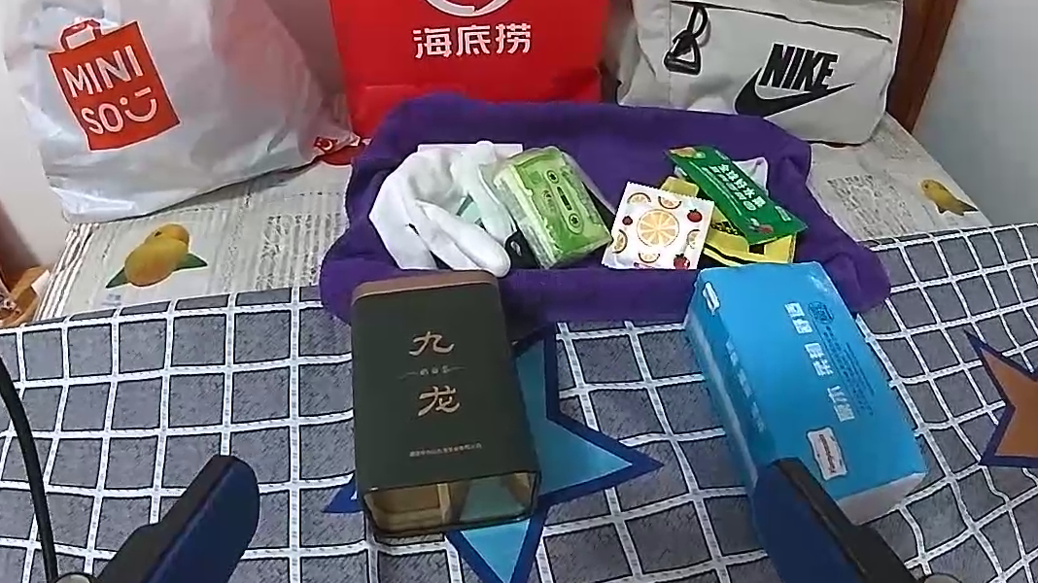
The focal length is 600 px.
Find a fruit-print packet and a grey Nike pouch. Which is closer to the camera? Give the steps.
Fruit-print packet: at (656, 225), depth: about 39.8 cm
Grey Nike pouch: at (768, 46), depth: about 47.7 cm
Depths: 39.8 < 47.7
Answer: fruit-print packet
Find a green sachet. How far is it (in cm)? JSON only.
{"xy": [729, 191], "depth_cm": 42.5}
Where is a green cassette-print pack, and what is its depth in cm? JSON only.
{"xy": [554, 206], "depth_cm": 38.4}
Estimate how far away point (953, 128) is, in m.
0.641
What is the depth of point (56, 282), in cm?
39.7
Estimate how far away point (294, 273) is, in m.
0.409
